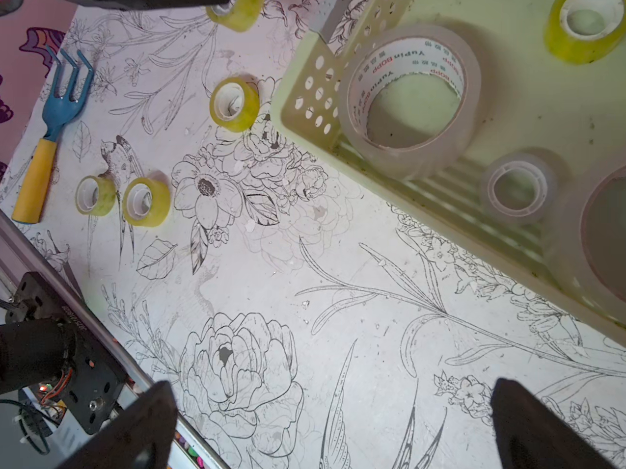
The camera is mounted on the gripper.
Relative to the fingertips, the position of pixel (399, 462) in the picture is lower.
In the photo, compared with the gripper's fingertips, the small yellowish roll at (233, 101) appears higher.
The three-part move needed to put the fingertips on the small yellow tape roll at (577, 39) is 6 inches to the right, 3 inches up and 7 inches forward.
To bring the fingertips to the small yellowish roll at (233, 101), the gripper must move 4 inches to the left, 1 inch up and 11 inches forward.
